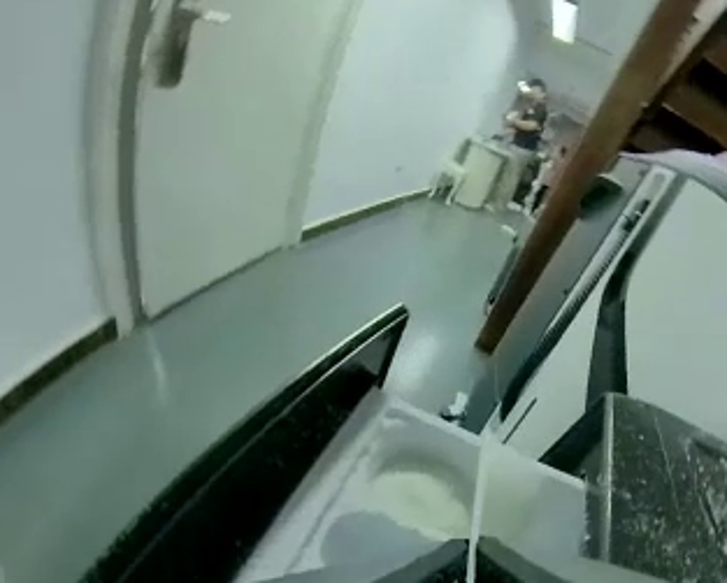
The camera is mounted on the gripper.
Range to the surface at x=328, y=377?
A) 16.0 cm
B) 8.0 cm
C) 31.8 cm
A
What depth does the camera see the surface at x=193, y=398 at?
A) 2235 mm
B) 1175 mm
B
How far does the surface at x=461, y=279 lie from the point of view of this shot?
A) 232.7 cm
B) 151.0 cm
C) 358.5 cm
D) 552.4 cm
A
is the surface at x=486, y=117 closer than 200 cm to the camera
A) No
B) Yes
A
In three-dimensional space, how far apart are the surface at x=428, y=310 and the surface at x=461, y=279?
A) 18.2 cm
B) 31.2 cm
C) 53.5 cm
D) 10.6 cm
C
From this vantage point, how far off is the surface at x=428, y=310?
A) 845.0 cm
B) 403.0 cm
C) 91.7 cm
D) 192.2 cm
D
